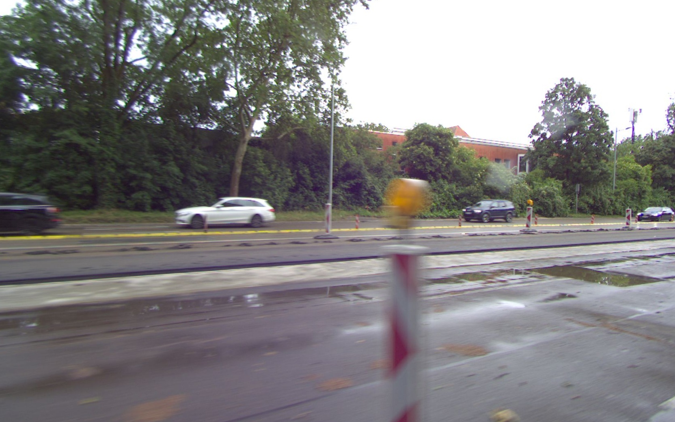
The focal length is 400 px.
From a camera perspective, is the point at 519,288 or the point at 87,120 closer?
the point at 519,288

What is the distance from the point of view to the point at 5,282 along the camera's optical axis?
668 cm

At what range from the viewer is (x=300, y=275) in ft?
26.3

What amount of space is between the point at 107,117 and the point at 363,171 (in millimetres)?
16845

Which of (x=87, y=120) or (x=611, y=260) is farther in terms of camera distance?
(x=87, y=120)

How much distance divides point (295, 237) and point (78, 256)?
237 inches

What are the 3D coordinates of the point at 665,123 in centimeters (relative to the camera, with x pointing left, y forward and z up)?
(-5163, 6158, 1316)

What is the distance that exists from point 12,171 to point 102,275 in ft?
56.8

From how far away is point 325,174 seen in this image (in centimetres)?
2857

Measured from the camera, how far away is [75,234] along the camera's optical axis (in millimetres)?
13339

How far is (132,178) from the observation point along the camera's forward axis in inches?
843

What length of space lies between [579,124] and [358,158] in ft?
87.7

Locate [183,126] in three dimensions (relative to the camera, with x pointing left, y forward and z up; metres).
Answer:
(9.22, 24.11, 4.89)

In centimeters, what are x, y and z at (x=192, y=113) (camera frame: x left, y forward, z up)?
(879, 2442, 568)

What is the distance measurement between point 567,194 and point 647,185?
633 inches

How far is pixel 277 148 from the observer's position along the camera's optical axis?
91.7 ft

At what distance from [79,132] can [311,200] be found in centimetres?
1351

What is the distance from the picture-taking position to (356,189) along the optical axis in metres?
31.2

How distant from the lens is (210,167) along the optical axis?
2517 centimetres

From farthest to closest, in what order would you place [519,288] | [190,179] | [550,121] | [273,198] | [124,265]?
1. [550,121]
2. [190,179]
3. [273,198]
4. [124,265]
5. [519,288]

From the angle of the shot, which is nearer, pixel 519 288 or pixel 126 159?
pixel 519 288

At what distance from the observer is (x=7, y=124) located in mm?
23998

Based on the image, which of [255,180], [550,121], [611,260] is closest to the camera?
[611,260]
